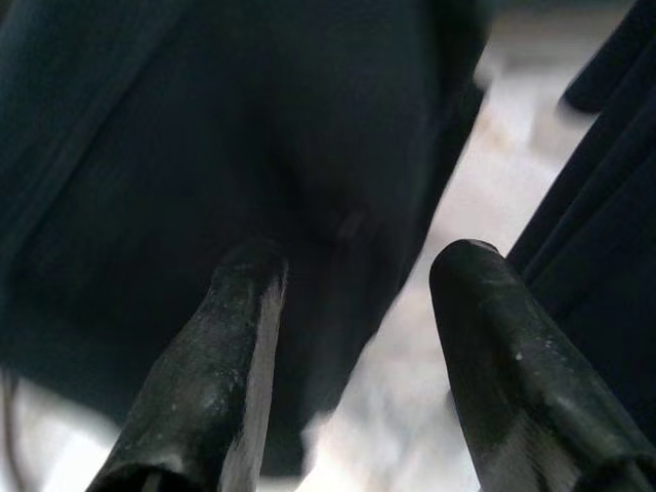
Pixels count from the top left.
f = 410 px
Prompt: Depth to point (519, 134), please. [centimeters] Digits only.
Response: 87.9

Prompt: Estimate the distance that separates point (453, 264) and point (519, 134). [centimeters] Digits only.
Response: 91.4

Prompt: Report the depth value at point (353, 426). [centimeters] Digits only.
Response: 65.2

